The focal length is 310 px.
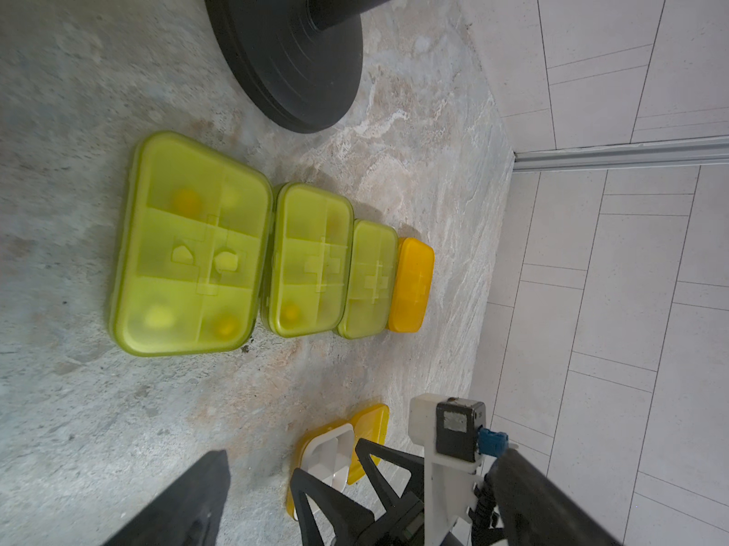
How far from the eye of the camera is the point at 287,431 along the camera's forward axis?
23.4 centimetres

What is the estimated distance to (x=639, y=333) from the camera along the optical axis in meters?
0.551

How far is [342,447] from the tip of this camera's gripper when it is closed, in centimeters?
21.2

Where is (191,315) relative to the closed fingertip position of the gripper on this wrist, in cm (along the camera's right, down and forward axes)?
(-8.3, -3.5, 5.4)

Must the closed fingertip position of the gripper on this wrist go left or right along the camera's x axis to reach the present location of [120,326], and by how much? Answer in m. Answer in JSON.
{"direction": "left", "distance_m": 0.102}

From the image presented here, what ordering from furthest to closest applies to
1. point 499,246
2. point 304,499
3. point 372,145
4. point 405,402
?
point 499,246 → point 405,402 → point 372,145 → point 304,499

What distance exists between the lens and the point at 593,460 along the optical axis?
0.558 metres

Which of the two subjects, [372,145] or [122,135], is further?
[372,145]

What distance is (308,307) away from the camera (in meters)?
0.207

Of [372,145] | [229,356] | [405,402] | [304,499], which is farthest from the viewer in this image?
[405,402]

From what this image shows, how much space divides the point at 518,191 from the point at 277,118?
2.137 feet

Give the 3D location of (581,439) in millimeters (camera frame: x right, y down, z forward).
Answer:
(414, 299, 572)

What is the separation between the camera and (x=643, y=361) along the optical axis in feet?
1.778

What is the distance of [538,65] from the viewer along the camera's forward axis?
0.454 meters

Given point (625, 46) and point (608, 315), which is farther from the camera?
point (608, 315)

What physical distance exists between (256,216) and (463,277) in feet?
1.352

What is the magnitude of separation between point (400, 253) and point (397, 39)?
0.589 ft

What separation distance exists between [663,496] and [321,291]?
2.271 ft

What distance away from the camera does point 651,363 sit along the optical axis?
1.755ft

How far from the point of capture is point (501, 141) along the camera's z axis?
0.572 metres

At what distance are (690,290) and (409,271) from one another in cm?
55.1

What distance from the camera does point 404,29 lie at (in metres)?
0.288

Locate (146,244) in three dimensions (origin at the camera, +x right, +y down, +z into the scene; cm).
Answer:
(-9.3, -1.1, 13.0)

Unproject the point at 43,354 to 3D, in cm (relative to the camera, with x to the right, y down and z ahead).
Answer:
(-13.0, 3.1, 12.1)

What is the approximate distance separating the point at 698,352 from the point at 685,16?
0.462 meters

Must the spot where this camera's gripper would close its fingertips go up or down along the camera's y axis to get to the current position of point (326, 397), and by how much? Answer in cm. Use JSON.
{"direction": "down", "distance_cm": 4.9}

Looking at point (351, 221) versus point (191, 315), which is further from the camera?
point (351, 221)
